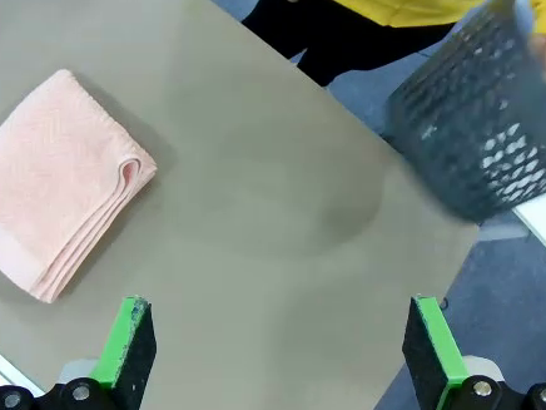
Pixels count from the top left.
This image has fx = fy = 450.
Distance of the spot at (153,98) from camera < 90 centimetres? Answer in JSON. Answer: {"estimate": true}
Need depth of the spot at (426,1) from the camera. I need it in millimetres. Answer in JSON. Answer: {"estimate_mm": 649}
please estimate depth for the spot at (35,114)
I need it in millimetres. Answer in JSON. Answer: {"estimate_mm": 521}
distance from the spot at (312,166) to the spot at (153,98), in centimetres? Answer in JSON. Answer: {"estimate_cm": 25.1}
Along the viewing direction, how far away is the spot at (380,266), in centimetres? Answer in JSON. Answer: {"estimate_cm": 66.6}
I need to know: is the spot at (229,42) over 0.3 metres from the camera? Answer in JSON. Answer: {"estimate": true}
